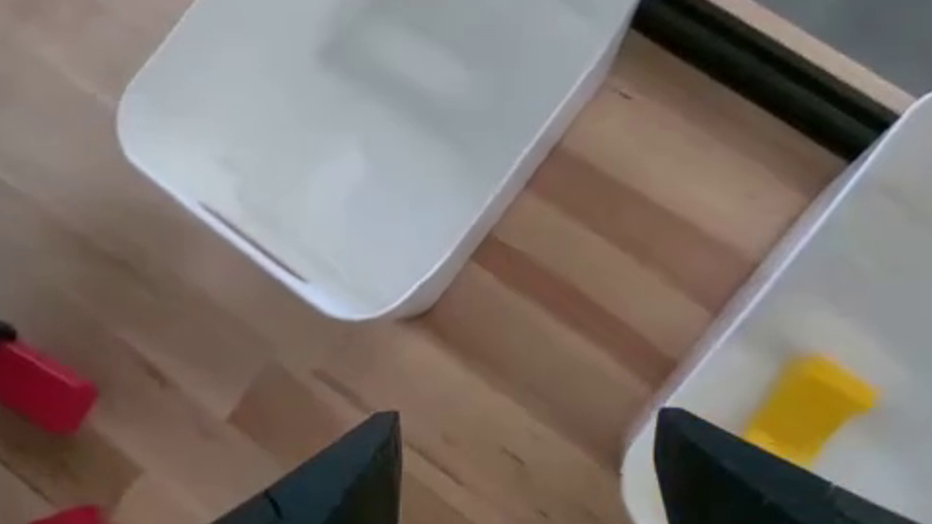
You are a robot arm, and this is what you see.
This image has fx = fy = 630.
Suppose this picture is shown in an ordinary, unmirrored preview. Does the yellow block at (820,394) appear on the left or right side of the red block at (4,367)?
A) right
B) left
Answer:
A
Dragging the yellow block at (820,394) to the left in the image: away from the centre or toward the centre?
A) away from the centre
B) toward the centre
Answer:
B
